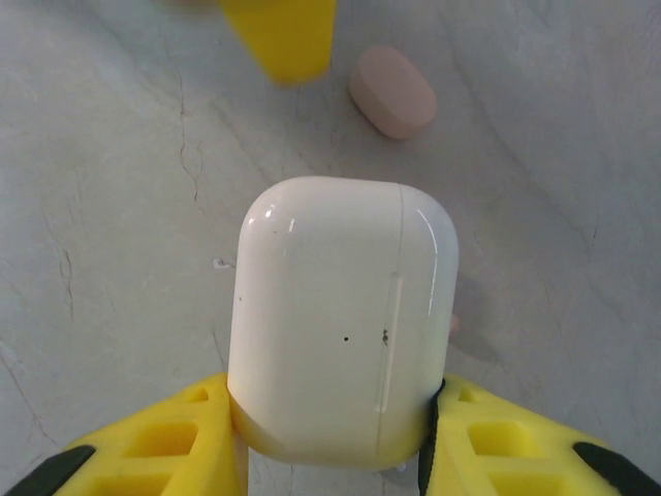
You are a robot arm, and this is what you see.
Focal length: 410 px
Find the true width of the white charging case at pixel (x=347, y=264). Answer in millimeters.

42 mm or so.

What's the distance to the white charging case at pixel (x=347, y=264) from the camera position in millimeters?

Its depth is about 74 mm.

